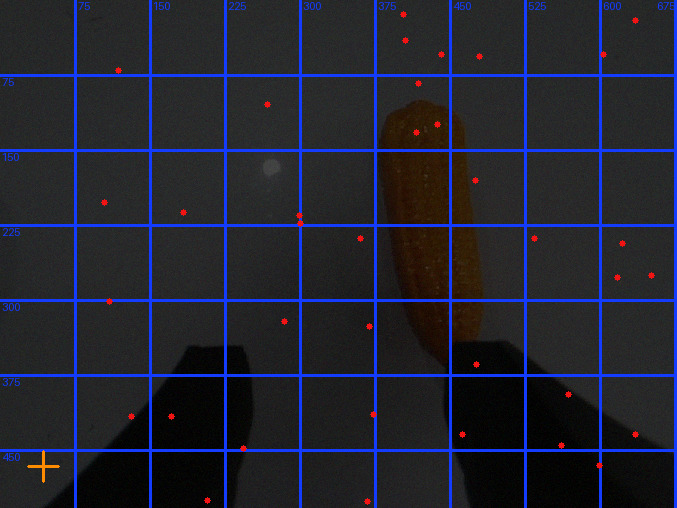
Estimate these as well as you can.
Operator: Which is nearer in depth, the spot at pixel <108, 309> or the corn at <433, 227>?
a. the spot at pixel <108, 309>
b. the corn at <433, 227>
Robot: b
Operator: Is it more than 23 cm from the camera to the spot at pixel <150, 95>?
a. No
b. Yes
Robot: b
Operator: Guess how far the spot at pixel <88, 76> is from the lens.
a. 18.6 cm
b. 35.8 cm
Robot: b
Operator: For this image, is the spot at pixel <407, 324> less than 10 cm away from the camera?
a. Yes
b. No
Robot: b
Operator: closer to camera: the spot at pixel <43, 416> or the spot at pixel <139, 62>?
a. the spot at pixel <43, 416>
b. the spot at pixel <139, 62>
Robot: a
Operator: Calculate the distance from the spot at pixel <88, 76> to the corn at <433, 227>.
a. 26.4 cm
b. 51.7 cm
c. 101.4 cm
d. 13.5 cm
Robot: a
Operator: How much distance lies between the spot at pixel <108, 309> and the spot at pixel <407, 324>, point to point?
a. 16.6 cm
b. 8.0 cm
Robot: a
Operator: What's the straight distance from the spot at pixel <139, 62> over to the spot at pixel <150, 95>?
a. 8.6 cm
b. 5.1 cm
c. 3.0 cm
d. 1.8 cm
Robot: c
